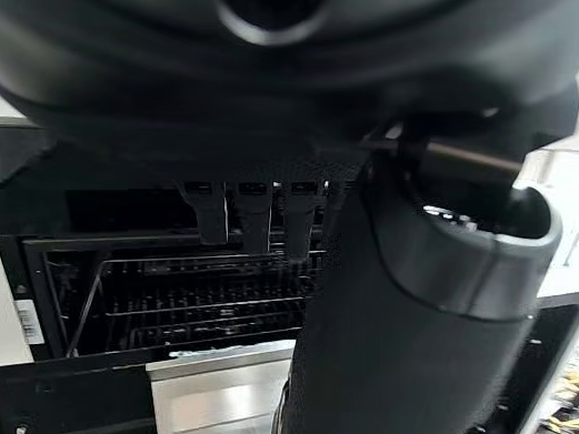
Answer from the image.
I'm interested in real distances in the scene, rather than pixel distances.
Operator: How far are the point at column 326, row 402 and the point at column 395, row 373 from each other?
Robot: They're about 0.021 meters apart.
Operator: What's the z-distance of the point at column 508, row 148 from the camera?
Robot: Somewhere near 0.058 meters.
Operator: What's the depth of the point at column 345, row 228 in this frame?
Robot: 0.070 meters, roughly.
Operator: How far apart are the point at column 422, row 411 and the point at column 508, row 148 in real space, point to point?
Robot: Around 0.054 meters.
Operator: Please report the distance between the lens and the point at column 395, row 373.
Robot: About 0.066 meters.
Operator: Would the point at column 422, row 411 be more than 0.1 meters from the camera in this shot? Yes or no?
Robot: no
